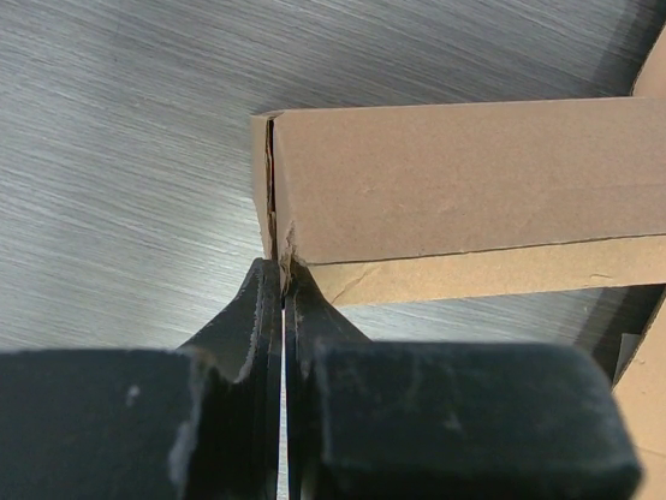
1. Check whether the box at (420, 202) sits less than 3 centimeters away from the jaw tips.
No.
